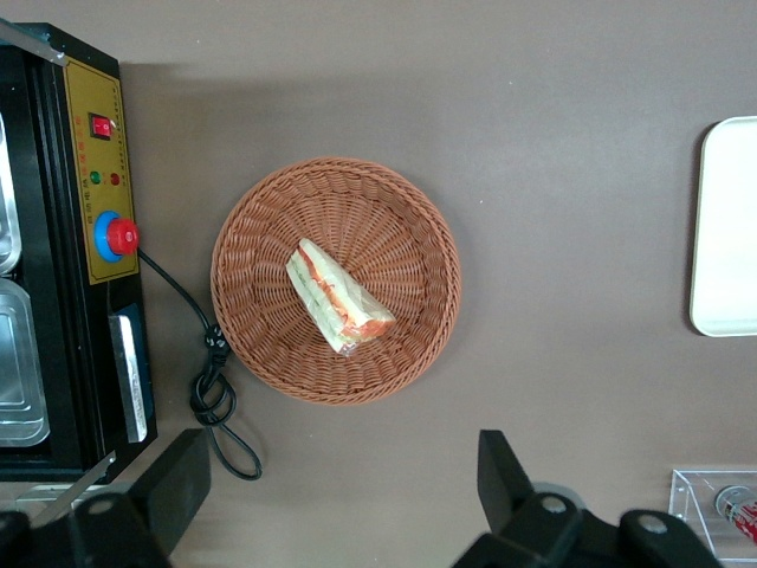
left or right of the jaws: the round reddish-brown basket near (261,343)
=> Left
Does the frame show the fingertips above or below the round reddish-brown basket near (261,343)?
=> Below
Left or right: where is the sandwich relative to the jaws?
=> Left
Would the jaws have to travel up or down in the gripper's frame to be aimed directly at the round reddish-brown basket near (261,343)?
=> Down
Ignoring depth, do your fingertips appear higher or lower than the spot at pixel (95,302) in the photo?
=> Lower
